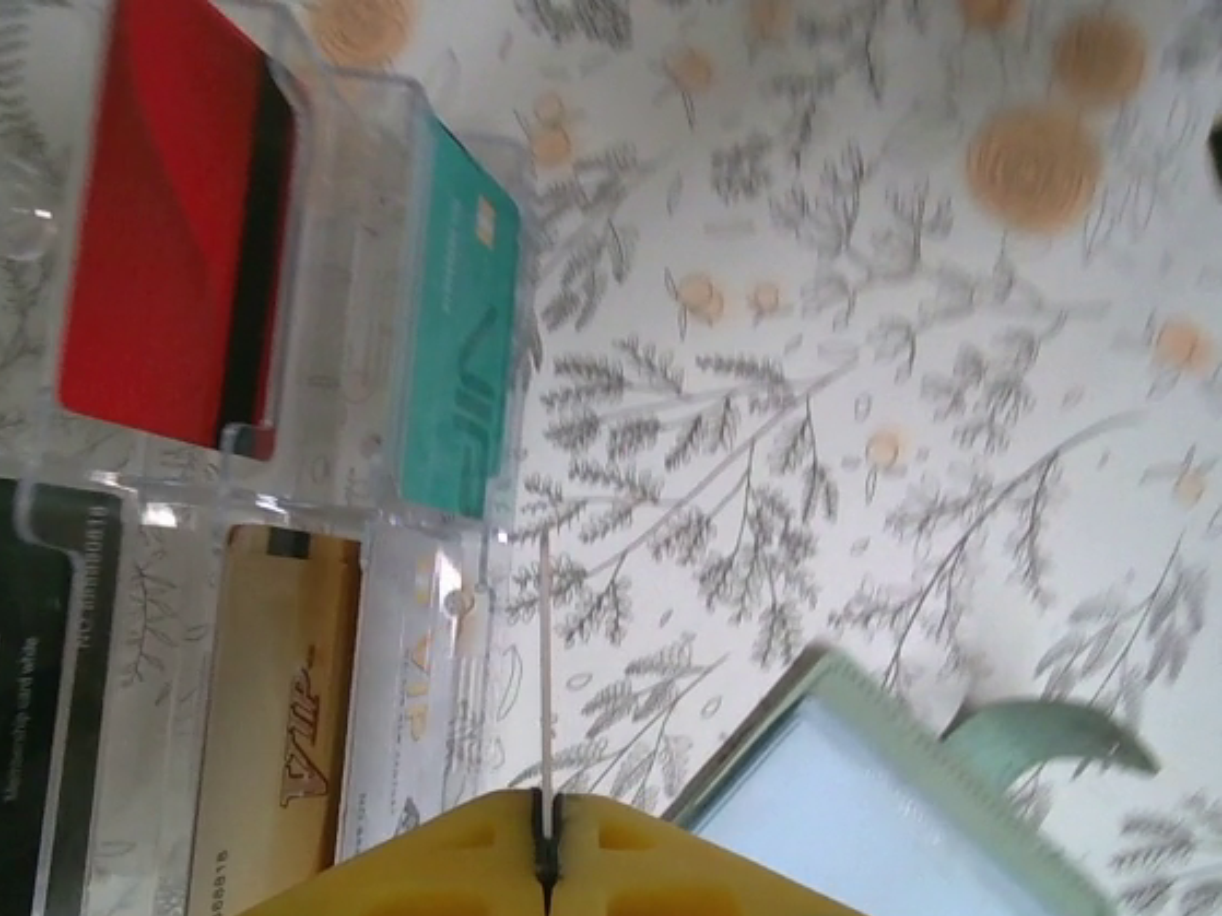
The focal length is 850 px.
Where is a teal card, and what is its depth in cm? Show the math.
Pixel: (468, 329)
Endpoints: (447, 513), (476, 160)
Span in pixels = sqrt((476 - 447)**2 + (513 - 160)**2) = 354 px
Real span ~ 8.8 cm
Depth = focal length * real span / span in pixels = 850 * 8.8 / 354 = 21.1 cm
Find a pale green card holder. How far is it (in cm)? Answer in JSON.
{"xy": [893, 855], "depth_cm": 22.3}
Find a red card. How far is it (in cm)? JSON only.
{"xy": [175, 217], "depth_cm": 16.1}
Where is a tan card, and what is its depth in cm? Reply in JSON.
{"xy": [274, 744], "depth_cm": 16.9}
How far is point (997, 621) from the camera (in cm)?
23.7
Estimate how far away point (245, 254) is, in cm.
17.8
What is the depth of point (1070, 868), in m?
0.230
